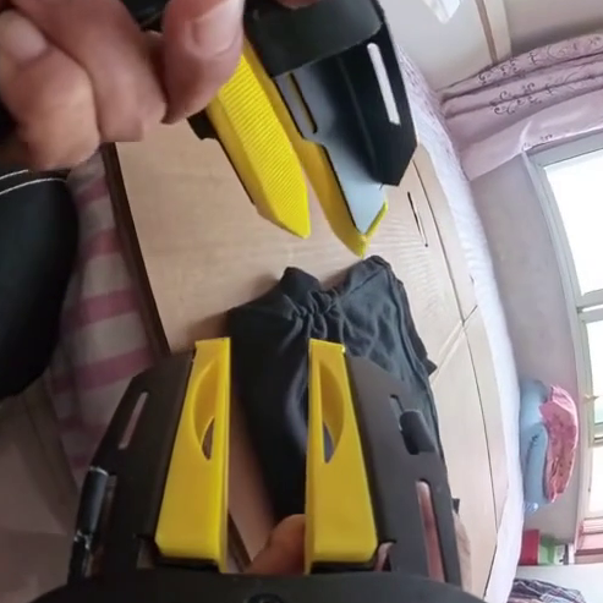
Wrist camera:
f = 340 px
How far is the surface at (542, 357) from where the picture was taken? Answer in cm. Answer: ~259.5 cm
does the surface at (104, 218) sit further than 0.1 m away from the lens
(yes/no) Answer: Yes
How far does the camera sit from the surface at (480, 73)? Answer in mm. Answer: ~2177 mm
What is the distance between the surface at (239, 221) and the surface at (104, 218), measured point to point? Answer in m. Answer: ~0.121 m
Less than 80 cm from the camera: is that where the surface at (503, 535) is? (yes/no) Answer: No
